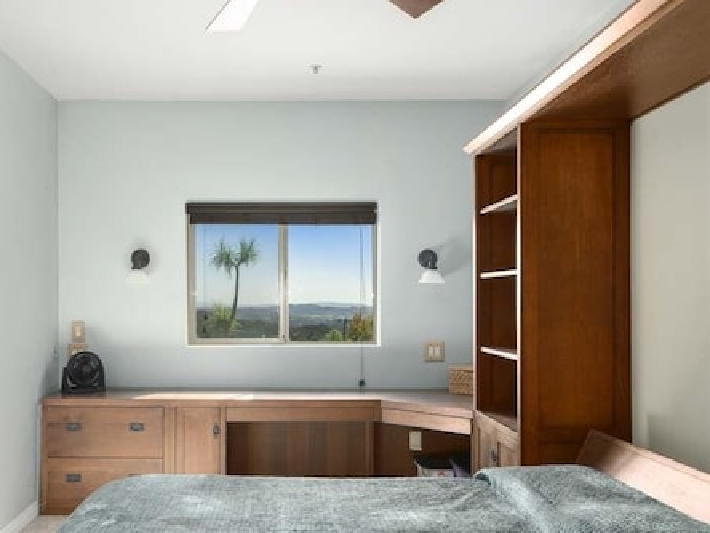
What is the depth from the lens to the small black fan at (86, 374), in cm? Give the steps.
Opposite edges: (62, 372), (104, 372)
Physical span across the view ~ 25.2 cm
Apparent span = 104 - 62 = 42 px
Focal length ~ 660 px
Distance from the camera = focal length * physical span / apparent span = 660 * 25.2 / 42 = 396.0 cm
